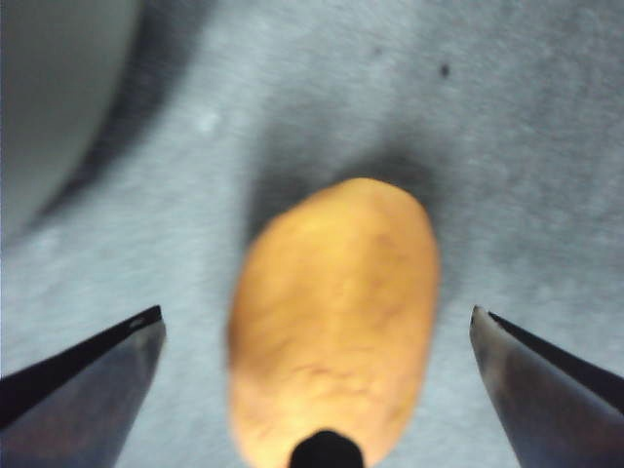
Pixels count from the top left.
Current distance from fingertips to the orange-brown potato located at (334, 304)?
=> Looks like 1.1 inches.
